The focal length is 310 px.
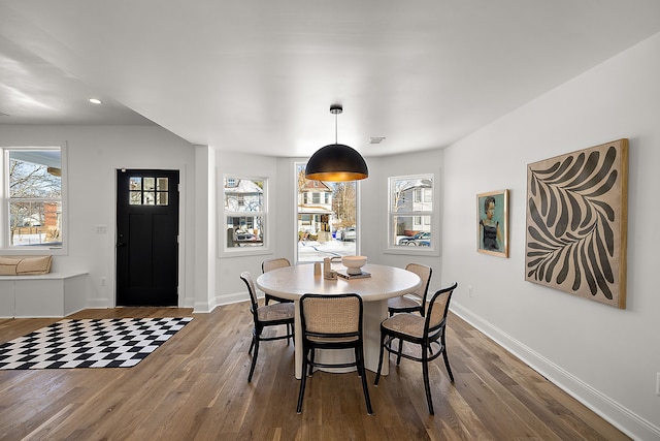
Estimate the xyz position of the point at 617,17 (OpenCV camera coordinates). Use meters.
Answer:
(1.54, -1.09, 1.67)

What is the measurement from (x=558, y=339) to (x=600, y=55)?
212 centimetres

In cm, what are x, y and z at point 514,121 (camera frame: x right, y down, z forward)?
(186, -100, 315)

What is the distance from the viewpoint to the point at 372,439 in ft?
6.26

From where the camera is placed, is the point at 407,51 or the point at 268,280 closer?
the point at 407,51

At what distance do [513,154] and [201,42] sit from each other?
9.81 feet

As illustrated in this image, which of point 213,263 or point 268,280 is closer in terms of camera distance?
point 268,280

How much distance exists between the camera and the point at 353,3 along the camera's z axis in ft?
5.08

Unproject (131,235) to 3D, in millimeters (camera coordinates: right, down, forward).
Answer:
(-3003, 234, 4711)

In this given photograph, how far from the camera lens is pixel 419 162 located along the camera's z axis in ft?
16.9

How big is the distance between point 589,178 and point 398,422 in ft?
7.11

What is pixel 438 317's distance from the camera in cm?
236

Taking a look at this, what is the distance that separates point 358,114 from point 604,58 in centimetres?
190

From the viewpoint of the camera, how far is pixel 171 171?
15.6ft

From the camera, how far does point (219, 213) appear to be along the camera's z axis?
4.94 meters

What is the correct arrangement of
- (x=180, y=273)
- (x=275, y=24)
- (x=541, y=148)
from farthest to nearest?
1. (x=180, y=273)
2. (x=541, y=148)
3. (x=275, y=24)

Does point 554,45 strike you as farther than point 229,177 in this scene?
No

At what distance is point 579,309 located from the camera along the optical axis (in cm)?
236

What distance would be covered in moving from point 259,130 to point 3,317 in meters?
4.31

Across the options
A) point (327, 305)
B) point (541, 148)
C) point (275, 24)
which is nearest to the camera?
point (275, 24)

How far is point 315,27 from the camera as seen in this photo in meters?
1.74

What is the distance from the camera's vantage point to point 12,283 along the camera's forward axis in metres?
4.19

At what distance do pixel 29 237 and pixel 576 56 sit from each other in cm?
684
